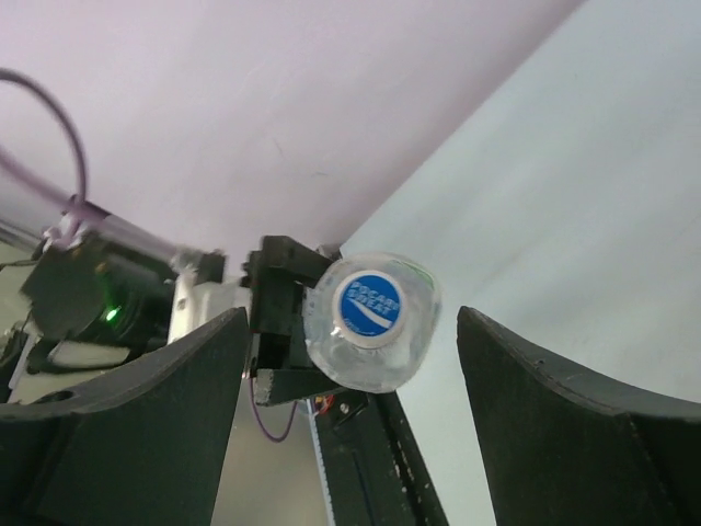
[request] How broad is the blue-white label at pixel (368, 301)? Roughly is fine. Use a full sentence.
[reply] The blue-white label at pixel (368, 301) has a width of 0.03 metres.
